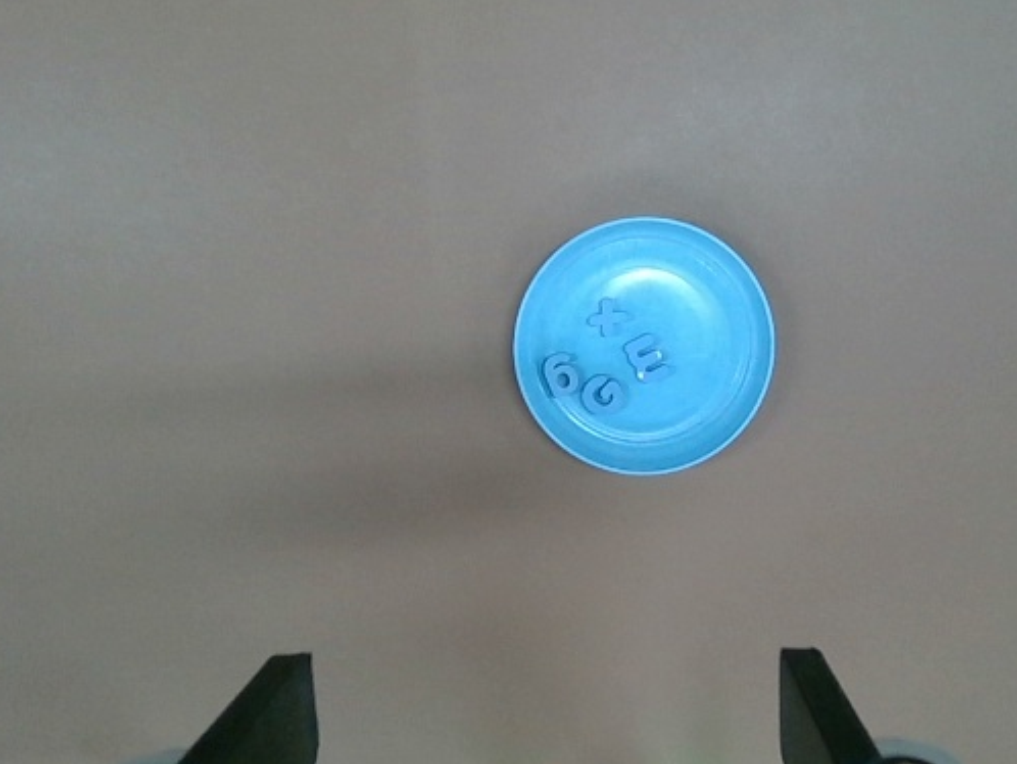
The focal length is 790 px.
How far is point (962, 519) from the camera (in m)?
0.648
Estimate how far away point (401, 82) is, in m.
0.584
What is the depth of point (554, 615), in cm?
66.9
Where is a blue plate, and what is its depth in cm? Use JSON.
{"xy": [646, 331], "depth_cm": 61.3}
